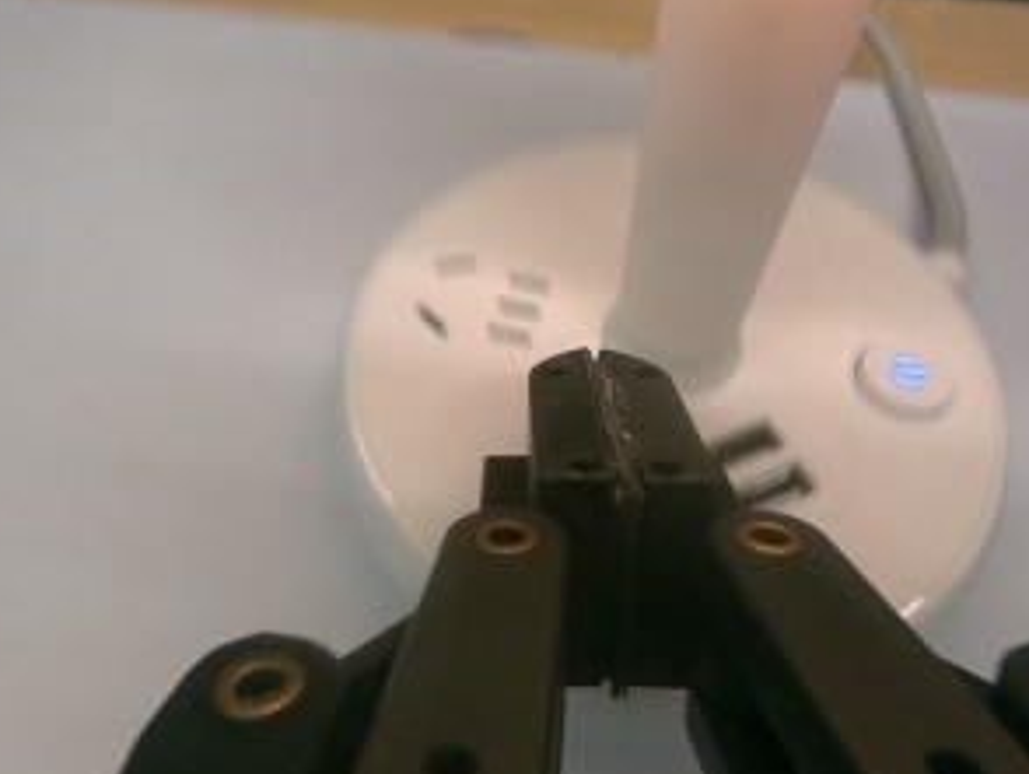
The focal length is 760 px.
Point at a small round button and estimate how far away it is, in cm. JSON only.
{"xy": [908, 387], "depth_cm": 12.8}
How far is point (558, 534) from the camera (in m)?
0.07
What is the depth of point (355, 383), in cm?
13.0
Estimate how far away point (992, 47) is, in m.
0.28
